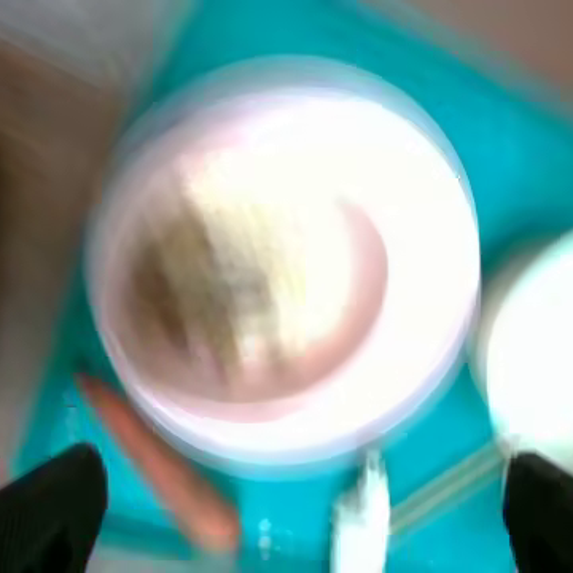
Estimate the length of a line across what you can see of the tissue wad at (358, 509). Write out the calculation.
Actual size ≈ 3.3 cm
Edges: (333, 509), (390, 509)
Apparent size = 390 - 333 = 57 px
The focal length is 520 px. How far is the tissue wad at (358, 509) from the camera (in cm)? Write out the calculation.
Distance from the camera = focal length · actual size / apparent size = 520 · 3.3 / 57 = 30.1 cm
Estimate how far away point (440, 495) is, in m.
0.326
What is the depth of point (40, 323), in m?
0.249
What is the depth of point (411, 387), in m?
0.275
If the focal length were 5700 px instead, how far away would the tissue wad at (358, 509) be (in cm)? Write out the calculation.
Distance from the camera = focal length · actual size / apparent size = 5700 · 3.3 / 57 = 330.0 cm
